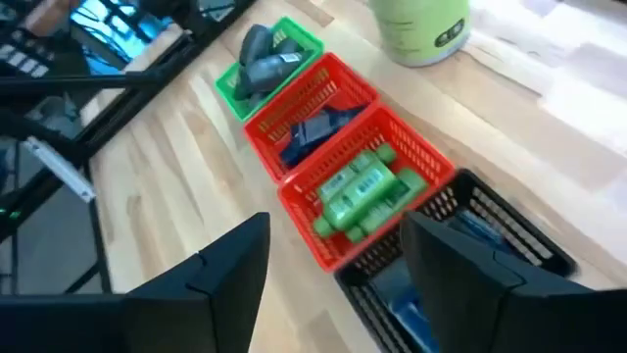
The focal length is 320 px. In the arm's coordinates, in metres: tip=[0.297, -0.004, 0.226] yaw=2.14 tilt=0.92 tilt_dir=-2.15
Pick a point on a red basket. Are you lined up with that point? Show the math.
Red basket: at (377, 127)
Where the gripper would land if it went straight down: (442, 293)
Gap right in the image ≈ -0.036 m
Gap up in the image ≈ 0.176 m
Image right, in the arm's axes = (cos(yaw), sin(yaw)) = (cos(2.14), sin(2.14)) = (-0.539, 0.842)
Image up, in the arm's axes = (-sin(yaw), cos(yaw)) = (-0.842, -0.539)
Move = gap right × image right + gap up × image up = -0.036 × (-0.539, 0.842) + 0.176 × (-0.842, -0.539) = (-0.129, -0.125) m
Goal = tip + move = (0.297, -0.004) + (-0.129, -0.125) = (0.168, -0.129) m
Distance to move = √((-0.129)² + (-0.125)²) = 0.180 m
Lined up (within 0.02 m)? 0.180 ≥ 0.02, so no
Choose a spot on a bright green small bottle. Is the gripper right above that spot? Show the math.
Bright green small bottle: at (412, 185)
Where the gripper would land if it went straight down: (442, 293)
Gap right in the image ≈ -0.007 m
Gap up in the image ≈ 0.100 m
Image right, in the arm's axes = (cos(yaw), sin(yaw)) = (cos(2.14), sin(2.14)) = (-0.539, 0.842)
Image up, in the arm's axes = (-sin(yaw), cos(yaw)) = (-0.842, -0.539)
Move = gap right × image right + gap up × image up = -0.007 × (-0.539, 0.842) + 0.100 × (-0.842, -0.539) = (-0.080, -0.060) m
Goal = tip + move = (0.297, -0.004) + (-0.080, -0.060) = (0.217, -0.064) m
Distance to move = √((-0.080)² + (-0.060)²) = 0.100 m
Lined up (within 0.02 m)? 0.100 ≥ 0.02, so no
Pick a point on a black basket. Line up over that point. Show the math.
Black basket: at (464, 194)
Where the gripper would land if it went straight down: (442, 293)
Gap right in the image ≈ 0.037 m
Gap up in the image ≈ 0.086 m
Image right, in the arm's axes = (cos(yaw), sin(yaw)) = (cos(2.14), sin(2.14)) = (-0.539, 0.842)
Image up, in the arm's axes = (-sin(yaw), cos(yaw)) = (-0.842, -0.539)
Move = gap right × image right + gap up × image up = 0.037 × (-0.539, 0.842) + 0.086 × (-0.842, -0.539) = (-0.092, -0.015) m
Goal = tip + move = (0.297, -0.004) + (-0.092, -0.015) = (0.205, -0.019) m
Distance to move = √((-0.092)² + (-0.015)²) = 0.093 m
Lined up before the move (within 0.02 m)? 0.093 ≥ 0.02, so no
